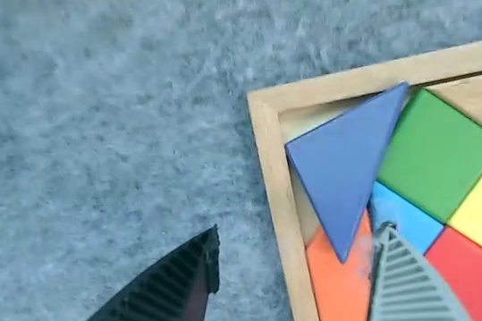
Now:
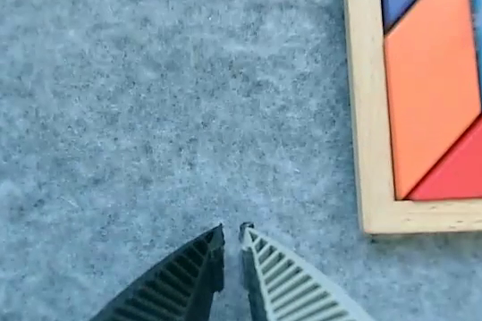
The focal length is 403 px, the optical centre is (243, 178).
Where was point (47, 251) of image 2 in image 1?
out of view
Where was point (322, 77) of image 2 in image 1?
[263, 267]
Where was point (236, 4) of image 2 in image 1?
[183, 217]
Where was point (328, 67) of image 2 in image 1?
[266, 259]
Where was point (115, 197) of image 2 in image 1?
out of view
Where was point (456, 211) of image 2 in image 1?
out of view
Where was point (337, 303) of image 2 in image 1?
on the gripper
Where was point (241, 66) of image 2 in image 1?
hidden
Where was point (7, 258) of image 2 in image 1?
out of view
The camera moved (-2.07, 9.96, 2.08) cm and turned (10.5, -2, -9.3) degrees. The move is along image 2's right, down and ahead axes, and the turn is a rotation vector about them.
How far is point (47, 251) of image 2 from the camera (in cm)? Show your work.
Same point in image 1: out of view, so can't triangulate
Depth by eye ≈ 13.8 cm
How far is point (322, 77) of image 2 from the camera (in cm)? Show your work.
Same point in image 1: (263, 267)
Lens distortion: small
Corrected for the turn = (263, 267) rotated by (-10.5, 2, 9.3) degrees = (257, 352)
Disparity in y = 352 - 77 = 275 px
Pixels from centre = 352 - 178 = 174 px
Depth = (focal length × move down - pixels from centre × move ahead) / disparity = (403 × 9.96 - 174 × 2.08) / 275 = (4013.88 - 361.92) / 275 = 3651.96 / 275 = 13.3 cm
